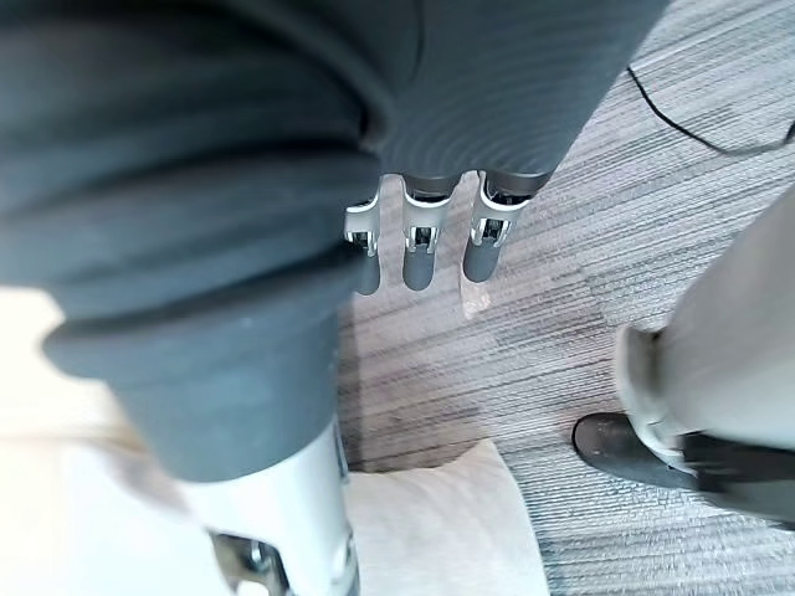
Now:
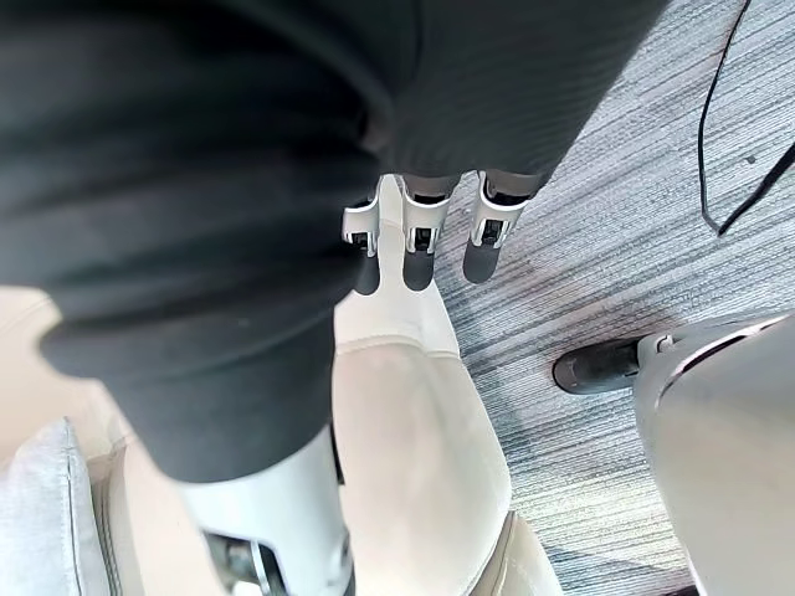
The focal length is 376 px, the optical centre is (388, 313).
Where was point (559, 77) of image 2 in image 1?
on the gripper
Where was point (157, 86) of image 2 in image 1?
on the gripper
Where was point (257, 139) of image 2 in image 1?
on the gripper
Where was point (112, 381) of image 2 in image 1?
on the gripper
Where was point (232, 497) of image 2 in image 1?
on the gripper
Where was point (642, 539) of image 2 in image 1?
out of view
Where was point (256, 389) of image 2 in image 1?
on the gripper
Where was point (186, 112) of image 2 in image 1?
on the gripper
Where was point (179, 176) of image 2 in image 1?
on the gripper
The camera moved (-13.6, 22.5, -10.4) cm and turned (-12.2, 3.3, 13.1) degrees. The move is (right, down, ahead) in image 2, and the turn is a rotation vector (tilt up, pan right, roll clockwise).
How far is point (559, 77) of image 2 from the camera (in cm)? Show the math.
Same point in image 1: it moves with the camera, so can't triangulate
Depth ≈ 6.6 cm
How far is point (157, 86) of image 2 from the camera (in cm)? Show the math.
Same point in image 1: it moves with the camera, so can't triangulate
Depth ≈ 4.1 cm
